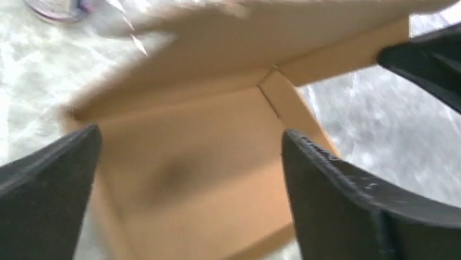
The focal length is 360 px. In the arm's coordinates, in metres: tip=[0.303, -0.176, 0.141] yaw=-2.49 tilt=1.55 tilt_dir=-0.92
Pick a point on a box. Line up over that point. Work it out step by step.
Box: pixel (191, 205)
Spot straight below the gripper: (125, 226)
Offset right in the picture ≈ 0.046 m
Offset up in the picture ≈ 0.022 m
Picture right, in the arm's axes = (cos(yaw), sin(yaw)) = (cos(-2.49), sin(-2.49)) = (-0.795, -0.606)
Picture up, in the arm's axes = (-sin(yaw), cos(yaw)) = (0.606, -0.795)
Move = offset right × picture right + offset up × picture up = 0.046 × (-0.795, -0.606) + 0.022 × (0.606, -0.795) = (-0.023, -0.045) m
New position = tip + move = (0.303, -0.176) + (-0.023, -0.045) = (0.280, -0.221) m
Distance to move = √((-0.023)² + (-0.045)²) = 0.051 m
Lined up to begin with (within 0.02 m)? 0.051 ≥ 0.02, so no
